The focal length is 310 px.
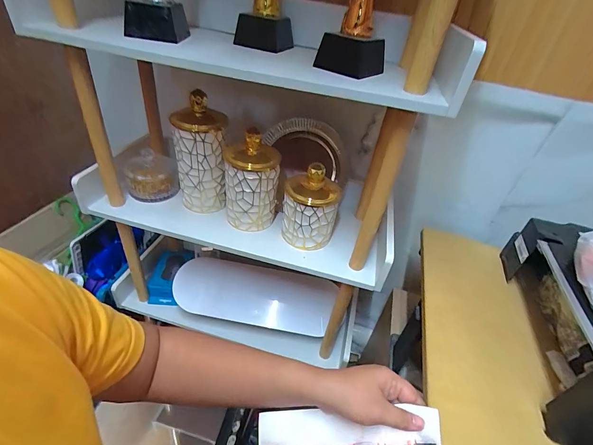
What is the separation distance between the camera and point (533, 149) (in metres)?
0.686

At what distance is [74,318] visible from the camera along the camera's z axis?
252mm

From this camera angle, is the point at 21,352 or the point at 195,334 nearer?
the point at 21,352

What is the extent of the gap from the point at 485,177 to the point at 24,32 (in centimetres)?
91.3

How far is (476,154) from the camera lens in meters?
0.725

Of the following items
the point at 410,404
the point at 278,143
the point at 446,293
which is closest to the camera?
the point at 410,404

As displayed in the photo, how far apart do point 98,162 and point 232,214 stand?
11.08 inches

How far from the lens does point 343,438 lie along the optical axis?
0.362 meters

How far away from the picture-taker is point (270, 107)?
2.472 feet

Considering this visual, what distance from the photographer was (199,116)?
60.0cm

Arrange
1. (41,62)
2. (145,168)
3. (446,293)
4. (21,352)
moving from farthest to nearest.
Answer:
(41,62) > (145,168) > (446,293) > (21,352)

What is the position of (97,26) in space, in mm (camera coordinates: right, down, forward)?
(-309, -303, 488)

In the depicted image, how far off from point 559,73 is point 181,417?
140.5 cm

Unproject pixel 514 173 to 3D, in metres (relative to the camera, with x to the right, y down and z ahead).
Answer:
(0.502, -0.113, 0.723)

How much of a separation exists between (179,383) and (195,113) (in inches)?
18.16

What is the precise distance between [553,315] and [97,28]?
876mm

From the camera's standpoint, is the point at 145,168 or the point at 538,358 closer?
the point at 538,358

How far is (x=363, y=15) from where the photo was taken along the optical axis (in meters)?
0.436

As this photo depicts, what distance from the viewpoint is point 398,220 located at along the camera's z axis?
0.857m

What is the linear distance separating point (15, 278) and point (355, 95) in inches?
14.69

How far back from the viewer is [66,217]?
0.902 m

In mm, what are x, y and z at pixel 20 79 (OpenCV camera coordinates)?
(-780, -405, 890)

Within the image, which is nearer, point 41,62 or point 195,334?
point 195,334
